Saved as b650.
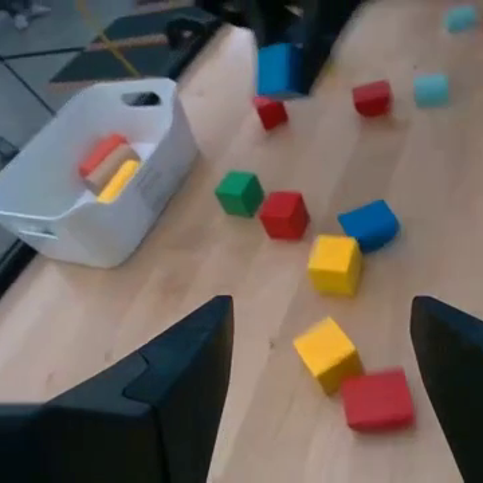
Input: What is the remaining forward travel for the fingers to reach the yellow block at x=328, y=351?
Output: about 13.0 cm
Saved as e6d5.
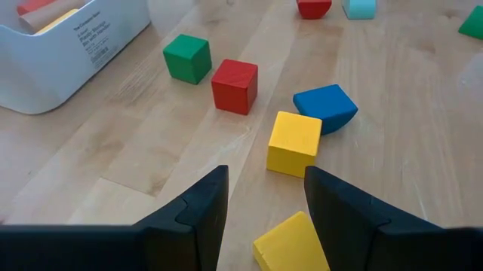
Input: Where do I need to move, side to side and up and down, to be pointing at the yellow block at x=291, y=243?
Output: 1.2 cm right; 3.1 cm down
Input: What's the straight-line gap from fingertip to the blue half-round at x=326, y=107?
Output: about 9.4 cm
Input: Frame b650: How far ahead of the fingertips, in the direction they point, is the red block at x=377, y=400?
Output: about 10.5 cm
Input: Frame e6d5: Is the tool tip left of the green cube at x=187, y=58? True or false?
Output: false
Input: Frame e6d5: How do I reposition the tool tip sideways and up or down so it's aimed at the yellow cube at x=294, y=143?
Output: 2.1 cm right; 0.1 cm up
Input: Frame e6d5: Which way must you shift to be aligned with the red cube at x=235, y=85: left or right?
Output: left
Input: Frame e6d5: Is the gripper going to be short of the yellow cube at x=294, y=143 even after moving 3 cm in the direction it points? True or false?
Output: true
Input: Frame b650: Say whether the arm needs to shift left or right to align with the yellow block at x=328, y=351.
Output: right
